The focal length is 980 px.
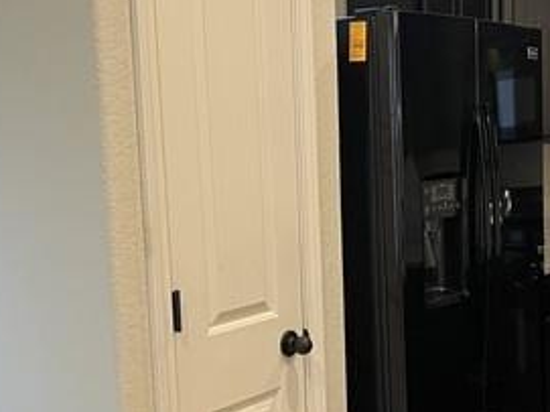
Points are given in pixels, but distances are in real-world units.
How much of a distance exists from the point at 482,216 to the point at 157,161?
1.19m

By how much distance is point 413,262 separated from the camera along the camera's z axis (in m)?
2.66

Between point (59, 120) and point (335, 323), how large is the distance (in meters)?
0.94

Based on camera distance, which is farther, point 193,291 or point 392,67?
point 392,67

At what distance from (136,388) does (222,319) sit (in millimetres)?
291

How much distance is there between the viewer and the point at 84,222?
81.1 inches

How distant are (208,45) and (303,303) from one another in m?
0.70

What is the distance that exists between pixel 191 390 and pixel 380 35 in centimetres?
107

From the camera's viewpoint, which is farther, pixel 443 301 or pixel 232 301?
pixel 443 301

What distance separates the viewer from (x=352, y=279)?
2.72 metres

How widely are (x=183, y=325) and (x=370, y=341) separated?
2.35 feet

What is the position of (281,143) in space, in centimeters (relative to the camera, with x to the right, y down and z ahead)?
(2, -15, 242)

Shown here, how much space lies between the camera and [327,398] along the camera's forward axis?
258 centimetres

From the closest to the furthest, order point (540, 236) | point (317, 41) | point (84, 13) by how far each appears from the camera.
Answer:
point (84, 13)
point (317, 41)
point (540, 236)

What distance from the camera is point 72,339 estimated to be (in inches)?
83.5

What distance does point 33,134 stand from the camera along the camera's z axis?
2.15m

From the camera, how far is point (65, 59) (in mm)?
2054

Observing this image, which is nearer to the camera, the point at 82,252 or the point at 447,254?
the point at 82,252

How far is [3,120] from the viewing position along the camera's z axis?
2232mm

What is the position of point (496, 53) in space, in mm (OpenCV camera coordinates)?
(669, -458, 2962)

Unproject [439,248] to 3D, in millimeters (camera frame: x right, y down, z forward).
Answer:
(469, 122, 2770)

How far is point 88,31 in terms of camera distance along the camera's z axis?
2.00 meters

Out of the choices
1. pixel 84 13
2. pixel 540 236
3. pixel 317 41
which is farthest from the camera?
pixel 540 236
